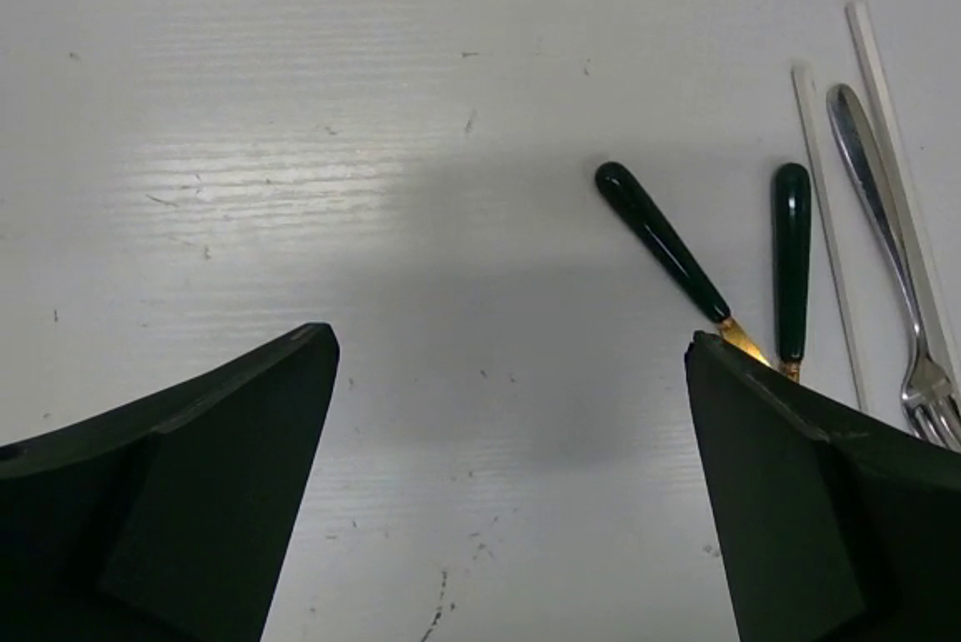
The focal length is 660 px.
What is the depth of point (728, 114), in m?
0.269
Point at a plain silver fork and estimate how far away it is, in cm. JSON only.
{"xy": [930, 406], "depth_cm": 29.7}
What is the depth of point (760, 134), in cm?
27.2
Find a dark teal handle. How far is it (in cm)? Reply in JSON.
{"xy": [623, 192], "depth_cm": 25.7}
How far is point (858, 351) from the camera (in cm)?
28.8
